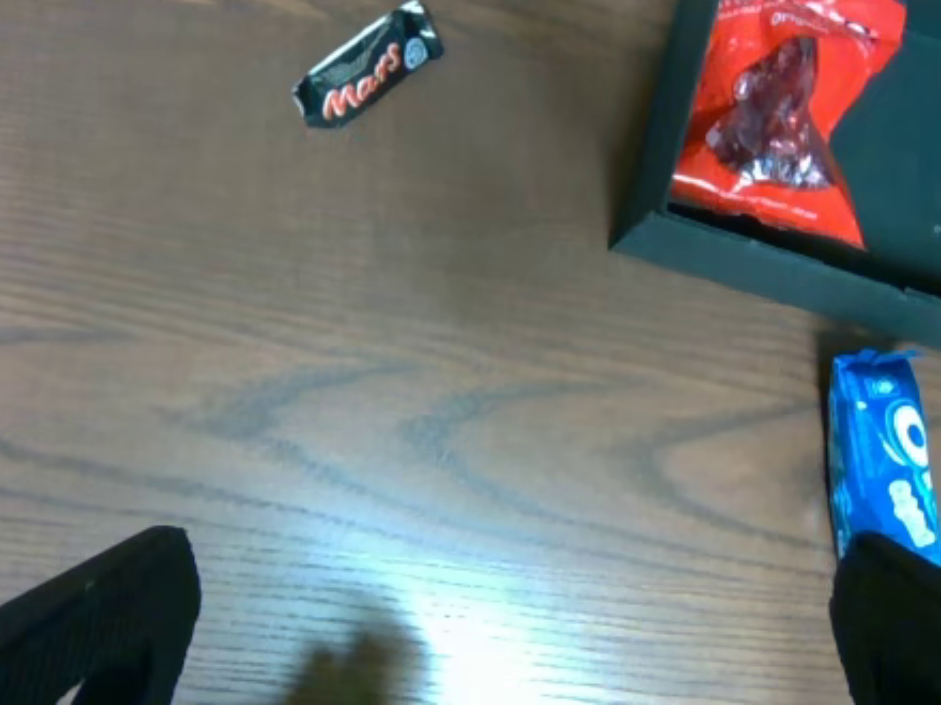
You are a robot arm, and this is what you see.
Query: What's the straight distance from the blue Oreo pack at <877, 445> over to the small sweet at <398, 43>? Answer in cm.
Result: 31.0 centimeters
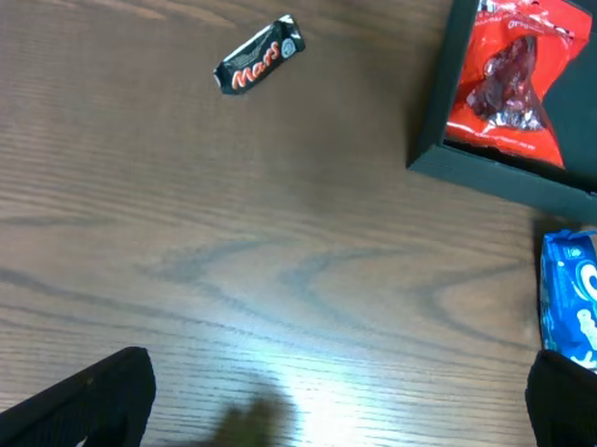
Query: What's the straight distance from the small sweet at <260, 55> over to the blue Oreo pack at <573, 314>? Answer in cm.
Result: 32.7 centimeters
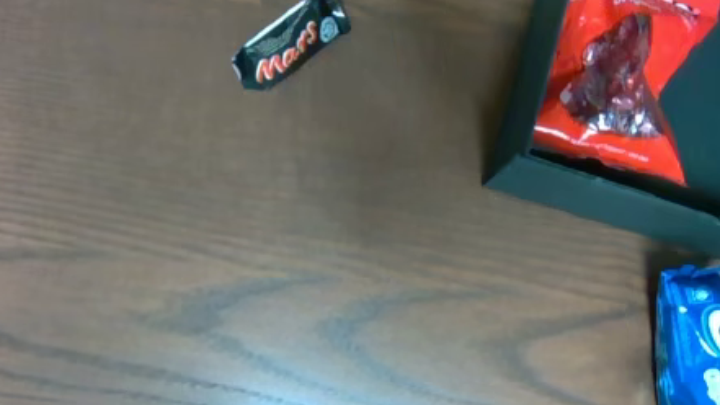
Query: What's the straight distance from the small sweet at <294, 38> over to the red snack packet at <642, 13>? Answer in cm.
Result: 21.9 centimeters
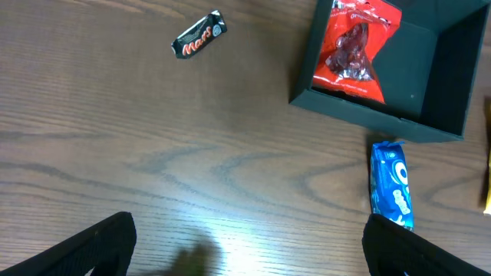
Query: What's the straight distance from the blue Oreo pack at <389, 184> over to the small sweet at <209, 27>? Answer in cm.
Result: 31.7 centimeters
